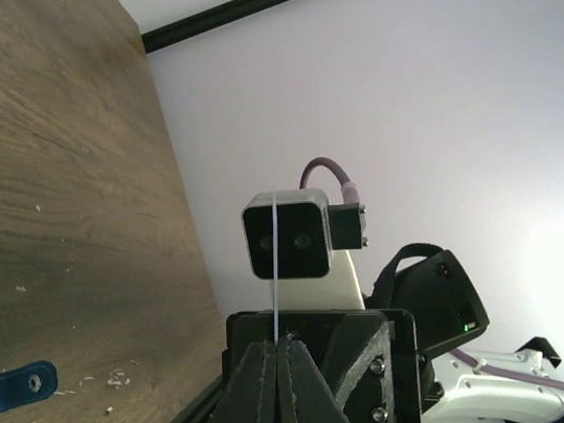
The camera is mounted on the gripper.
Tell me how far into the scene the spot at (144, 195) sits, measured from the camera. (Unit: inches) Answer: That's 22.8 inches.
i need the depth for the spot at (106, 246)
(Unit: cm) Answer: Roughly 42.7 centimeters from the viewpoint.
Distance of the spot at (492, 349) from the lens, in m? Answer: Around 0.726 meters.
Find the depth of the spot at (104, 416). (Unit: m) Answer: Around 0.331 meters.
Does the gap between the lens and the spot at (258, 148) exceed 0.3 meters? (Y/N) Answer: Y
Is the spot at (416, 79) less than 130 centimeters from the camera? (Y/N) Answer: Y
